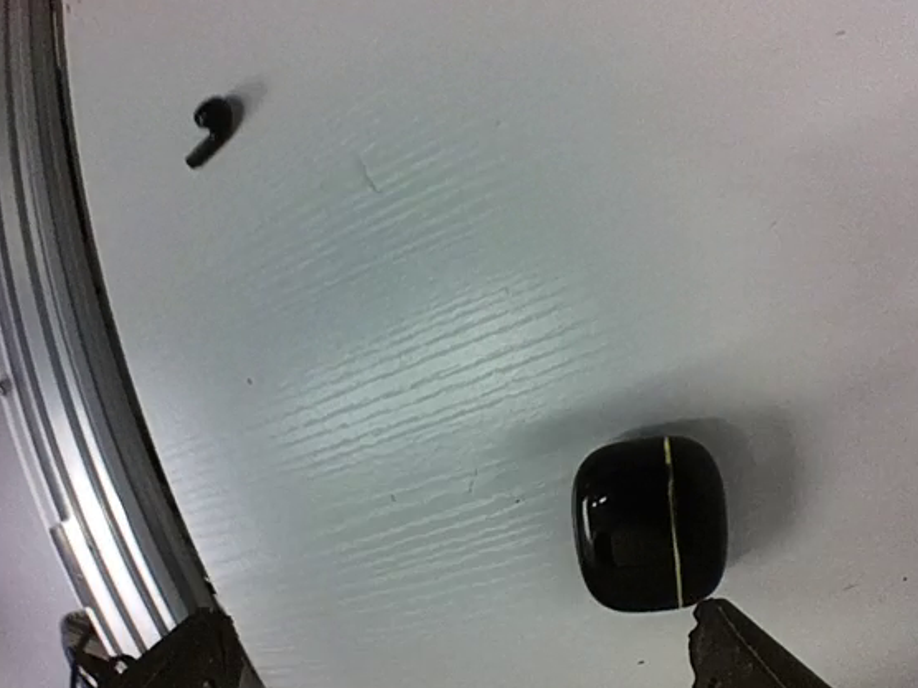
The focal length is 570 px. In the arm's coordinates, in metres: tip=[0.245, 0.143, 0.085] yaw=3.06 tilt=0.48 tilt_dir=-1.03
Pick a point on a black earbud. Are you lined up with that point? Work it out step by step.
Black earbud: pixel (217, 116)
Spot straight below the gripper: (544, 495)
Error right in the picture ~ -0.125 m
Error up in the picture ~ 0.141 m
Picture right, in the arm's axes = (cos(yaw), sin(yaw)) = (cos(3.06), sin(3.06)) = (-0.997, 0.082)
Picture up, in the arm's axes = (-sin(yaw), cos(yaw)) = (-0.082, -0.997)
Move = error right * picture right + error up * picture up = -0.125 * (-0.997, 0.082) + 0.141 * (-0.082, -0.997) = (0.113, -0.151) m
New position = tip + move = (0.245, 0.143) + (0.113, -0.151) = (0.358, -0.008) m
Length of the move = sqrt(0.113**2 + (-0.151)**2) = 0.189 m
Lined up (within 0.02 m)? 0.189 >= 0.02, so no
